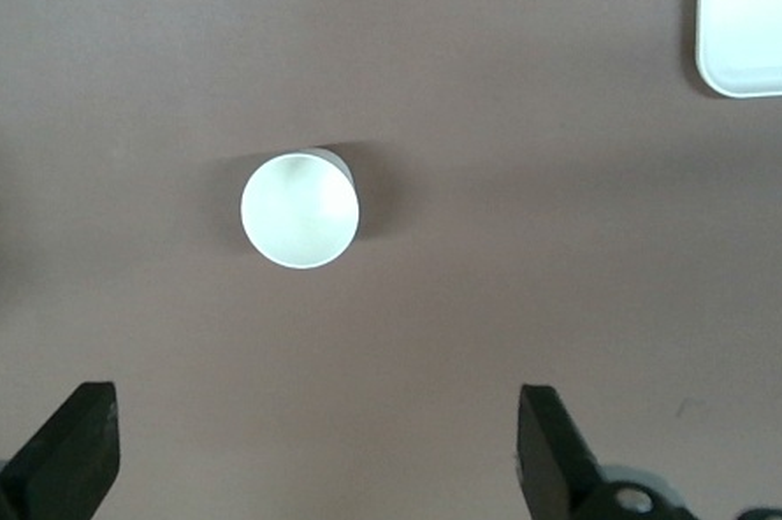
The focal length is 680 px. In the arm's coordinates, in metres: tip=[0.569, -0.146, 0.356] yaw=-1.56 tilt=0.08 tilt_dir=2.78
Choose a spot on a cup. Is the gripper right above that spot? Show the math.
Cup: at (297, 199)
Where the gripper would land: (360, 169)
Gap right in the picture ≈ -0.044 m
Gap up in the picture ≈ -0.014 m
Picture right, in the arm's axes = (cos(yaw), sin(yaw)) = (cos(-1.56), sin(-1.56)) = (0.011, -1.000)
Picture up, in the arm's axes = (-sin(yaw), cos(yaw)) = (1.000, 0.011)
Move = gap right × picture right + gap up × picture up = -0.044 × (0.011, -1.000) + (-0.014) × (1.000, 0.011) = (-0.014, 0.044) m
Goal = tip + move = (0.569, -0.146) + (-0.014, 0.044) = (0.555, -0.102) m
Length of the move = √((-0.014)² + 0.044²) = 0.046 m
Lined up (within 0.02 m)? 0.046 ≥ 0.02, so no
